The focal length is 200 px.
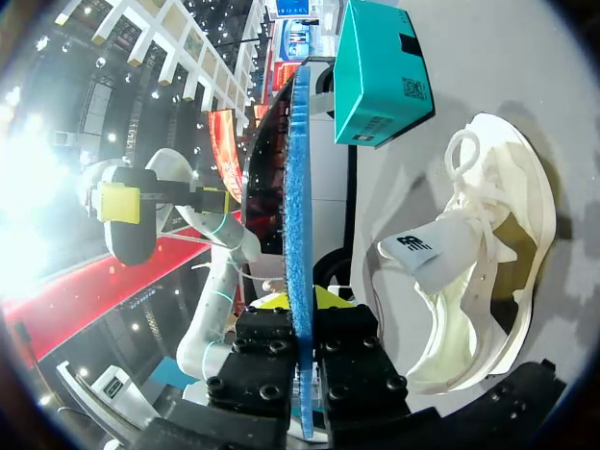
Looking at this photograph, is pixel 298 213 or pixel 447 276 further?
pixel 447 276

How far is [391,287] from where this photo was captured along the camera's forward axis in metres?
0.48

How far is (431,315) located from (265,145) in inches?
103.72

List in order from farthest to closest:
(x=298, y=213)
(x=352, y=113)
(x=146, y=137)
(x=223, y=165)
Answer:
(x=223, y=165) > (x=146, y=137) > (x=352, y=113) > (x=298, y=213)

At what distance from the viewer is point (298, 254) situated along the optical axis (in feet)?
0.23

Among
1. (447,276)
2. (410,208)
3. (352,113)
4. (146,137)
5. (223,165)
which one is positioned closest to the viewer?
(447,276)

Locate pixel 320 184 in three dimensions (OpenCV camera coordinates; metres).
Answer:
(0.260, -0.513, 2.519)

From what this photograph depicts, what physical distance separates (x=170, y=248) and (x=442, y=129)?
597.1 cm

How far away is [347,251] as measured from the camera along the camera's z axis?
261.6 cm

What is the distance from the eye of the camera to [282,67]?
17.935ft

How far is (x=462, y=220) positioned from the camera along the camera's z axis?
117 millimetres

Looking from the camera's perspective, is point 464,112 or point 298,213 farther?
point 464,112

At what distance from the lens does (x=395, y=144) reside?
45.8 cm

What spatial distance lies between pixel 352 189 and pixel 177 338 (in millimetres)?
6405

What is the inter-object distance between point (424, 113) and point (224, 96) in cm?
800.4

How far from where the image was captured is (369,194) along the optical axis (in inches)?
28.21

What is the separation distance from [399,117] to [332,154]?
7.339 ft

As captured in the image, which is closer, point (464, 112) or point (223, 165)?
point (464, 112)

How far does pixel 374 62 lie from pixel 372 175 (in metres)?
0.45

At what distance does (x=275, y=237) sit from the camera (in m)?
2.77

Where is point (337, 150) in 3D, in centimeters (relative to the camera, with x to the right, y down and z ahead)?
(48.4, -94.8, 244.6)

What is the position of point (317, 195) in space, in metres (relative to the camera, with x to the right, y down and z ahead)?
(0.224, -0.369, 2.545)

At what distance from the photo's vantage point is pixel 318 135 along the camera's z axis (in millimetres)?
2420
